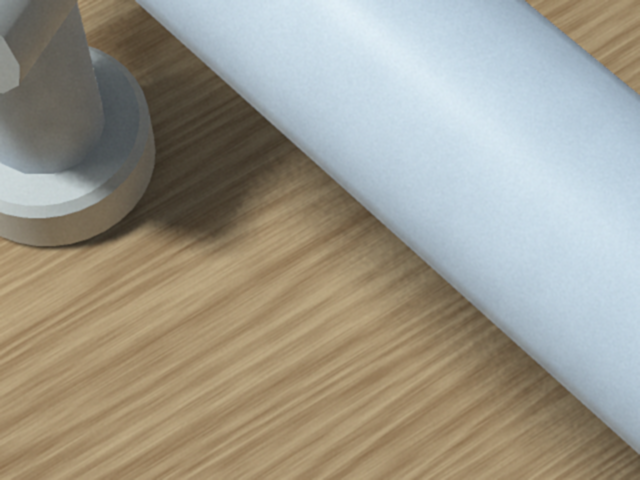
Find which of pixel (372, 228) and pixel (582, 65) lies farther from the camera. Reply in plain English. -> pixel (372, 228)
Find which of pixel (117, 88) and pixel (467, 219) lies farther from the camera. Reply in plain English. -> pixel (117, 88)
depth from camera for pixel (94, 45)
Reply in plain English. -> About 31.2 inches.
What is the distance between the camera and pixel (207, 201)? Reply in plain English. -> Pixel (207, 201) sits about 29.6 inches away.
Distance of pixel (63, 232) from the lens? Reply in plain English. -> 28.7 inches or so.
